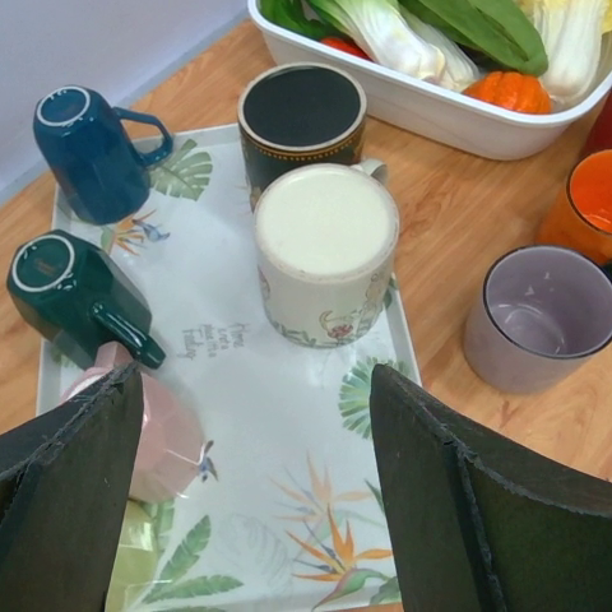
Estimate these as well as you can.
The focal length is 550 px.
Input: Splitting the image down the middle and listing items per half, on which half's list, right or left, does the pink mug at (x=172, y=439) appear?
Output: left
Input: If this photo were printed and then turned round through a half circle, which side would the handle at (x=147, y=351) be on, right or left?
Output: right
Input: Is there more horizontal room between the pink mug at (x=172, y=439) and the right edge of the photo than between it and the left edge?
Output: yes
Input: If the left and right halves of the photo were swapped, would the handle end up in the right half?
Output: yes
Input: After a quarter turn clockwise of the image, which of the dark green mug at (x=79, y=300) or the pink mug at (x=172, y=439) lies closer to the left edge?
Output: the pink mug
Input: From the viewpoint of someone looking back toward the camera, is the dark green mug at (x=79, y=300) on their left or right?
Output: right
